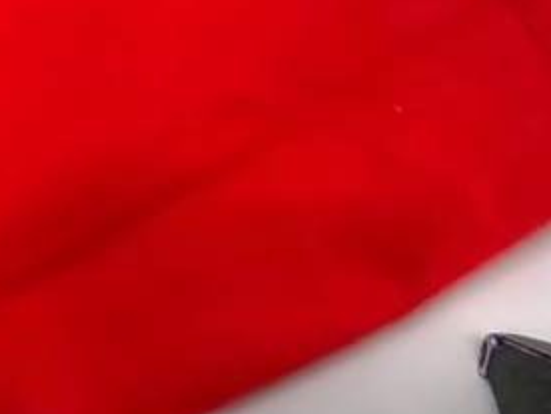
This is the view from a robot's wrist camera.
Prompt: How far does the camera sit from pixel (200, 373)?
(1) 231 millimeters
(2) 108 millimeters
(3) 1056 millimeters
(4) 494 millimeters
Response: 2

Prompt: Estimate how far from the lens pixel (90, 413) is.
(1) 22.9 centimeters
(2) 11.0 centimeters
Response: 2

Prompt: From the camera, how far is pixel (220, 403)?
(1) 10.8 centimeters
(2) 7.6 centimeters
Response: 1

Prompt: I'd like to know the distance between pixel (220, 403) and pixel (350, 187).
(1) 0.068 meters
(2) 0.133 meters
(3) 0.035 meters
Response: 3

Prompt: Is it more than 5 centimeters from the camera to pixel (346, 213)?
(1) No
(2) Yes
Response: 2

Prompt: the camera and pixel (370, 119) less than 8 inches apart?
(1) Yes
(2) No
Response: 1

